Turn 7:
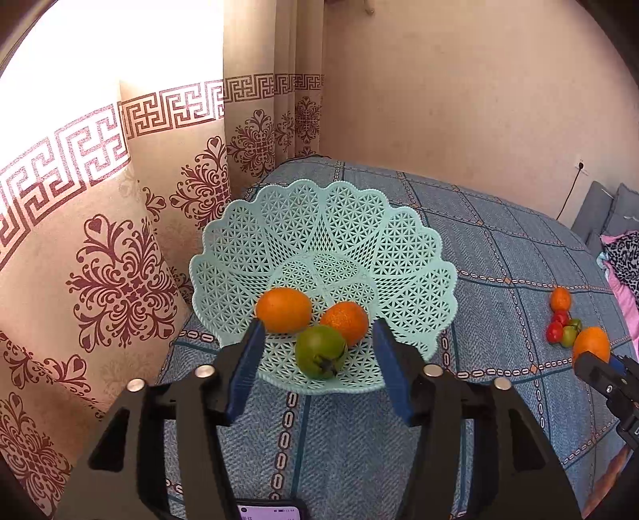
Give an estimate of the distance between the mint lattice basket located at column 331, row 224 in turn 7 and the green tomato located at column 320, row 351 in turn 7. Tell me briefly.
About 16.1 cm.
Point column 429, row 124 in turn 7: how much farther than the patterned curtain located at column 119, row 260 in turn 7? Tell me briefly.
By about 72.4 cm.
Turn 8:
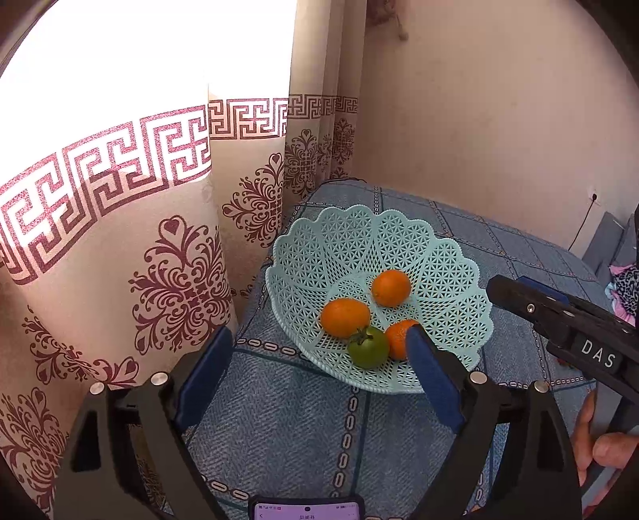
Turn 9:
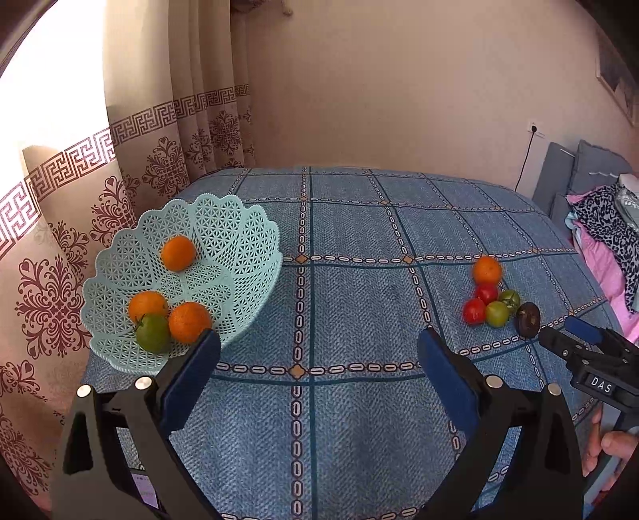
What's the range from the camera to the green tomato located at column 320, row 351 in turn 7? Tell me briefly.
Roughly 14.4 cm.
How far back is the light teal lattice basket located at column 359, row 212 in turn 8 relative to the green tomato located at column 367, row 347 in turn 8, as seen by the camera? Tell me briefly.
That's about 11.2 cm.
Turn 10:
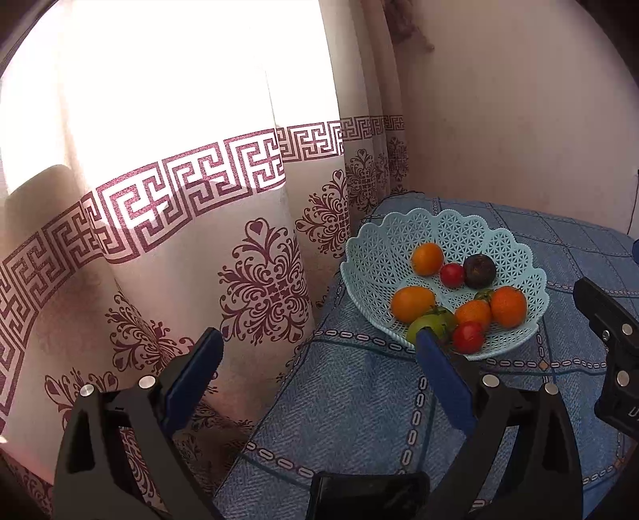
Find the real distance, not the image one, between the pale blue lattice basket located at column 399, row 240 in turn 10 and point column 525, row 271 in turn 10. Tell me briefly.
Best guess: 16.2 cm.
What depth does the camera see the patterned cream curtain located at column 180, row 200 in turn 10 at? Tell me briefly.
I'd say 14.6 cm.
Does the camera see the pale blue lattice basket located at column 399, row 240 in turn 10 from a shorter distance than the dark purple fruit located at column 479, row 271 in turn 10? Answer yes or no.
no
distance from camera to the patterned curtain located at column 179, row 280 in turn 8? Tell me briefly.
17.0 cm.
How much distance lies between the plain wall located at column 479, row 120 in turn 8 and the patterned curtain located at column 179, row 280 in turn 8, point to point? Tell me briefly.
About 120.4 cm.
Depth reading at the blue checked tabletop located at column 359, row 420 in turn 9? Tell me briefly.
Roughly 15.2 cm.
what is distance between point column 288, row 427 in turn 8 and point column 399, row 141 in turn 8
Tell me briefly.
Estimated: 110.3 cm.
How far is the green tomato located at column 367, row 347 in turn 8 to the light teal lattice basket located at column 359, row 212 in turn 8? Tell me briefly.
They're about 16.7 cm apart.
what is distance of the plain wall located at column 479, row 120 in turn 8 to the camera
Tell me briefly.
I'd estimate 77.5 cm.
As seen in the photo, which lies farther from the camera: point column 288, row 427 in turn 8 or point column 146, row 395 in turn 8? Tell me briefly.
Looks like point column 288, row 427 in turn 8.
